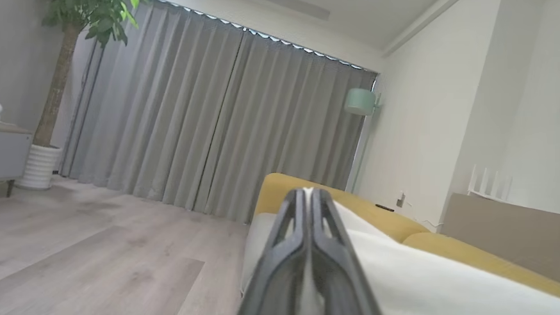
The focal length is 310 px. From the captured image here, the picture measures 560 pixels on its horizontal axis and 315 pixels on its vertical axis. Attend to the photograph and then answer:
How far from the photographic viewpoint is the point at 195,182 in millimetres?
3401

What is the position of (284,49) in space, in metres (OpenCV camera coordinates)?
(0.051, -1.183, 3.495)

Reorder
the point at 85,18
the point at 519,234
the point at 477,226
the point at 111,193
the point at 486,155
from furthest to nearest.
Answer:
the point at 111,193, the point at 85,18, the point at 486,155, the point at 477,226, the point at 519,234

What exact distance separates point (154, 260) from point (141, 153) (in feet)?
5.798

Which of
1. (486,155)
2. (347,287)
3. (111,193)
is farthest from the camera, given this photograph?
(111,193)

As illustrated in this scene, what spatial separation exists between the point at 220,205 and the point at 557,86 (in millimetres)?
2967

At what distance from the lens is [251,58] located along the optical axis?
346.7 cm

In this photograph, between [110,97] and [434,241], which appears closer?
[434,241]

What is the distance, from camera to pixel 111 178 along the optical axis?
3341 mm

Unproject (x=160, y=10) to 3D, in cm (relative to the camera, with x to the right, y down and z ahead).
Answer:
(-124.4, -153.7, 342.0)

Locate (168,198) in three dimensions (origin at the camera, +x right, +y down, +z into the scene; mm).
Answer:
(-1167, 439, 3377)

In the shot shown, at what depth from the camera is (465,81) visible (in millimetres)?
1758

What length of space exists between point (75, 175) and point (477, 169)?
3595 mm

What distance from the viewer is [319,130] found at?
3512 millimetres

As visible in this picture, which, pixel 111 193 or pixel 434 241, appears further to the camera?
pixel 111 193

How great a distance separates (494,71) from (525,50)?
232 millimetres

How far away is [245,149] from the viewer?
135.83 inches

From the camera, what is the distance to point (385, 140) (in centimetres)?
273.0

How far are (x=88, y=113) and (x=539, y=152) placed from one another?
3788 mm

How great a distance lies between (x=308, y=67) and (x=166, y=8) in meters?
1.610

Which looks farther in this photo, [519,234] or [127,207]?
[127,207]

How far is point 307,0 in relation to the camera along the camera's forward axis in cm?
309.4

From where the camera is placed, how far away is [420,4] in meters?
2.559
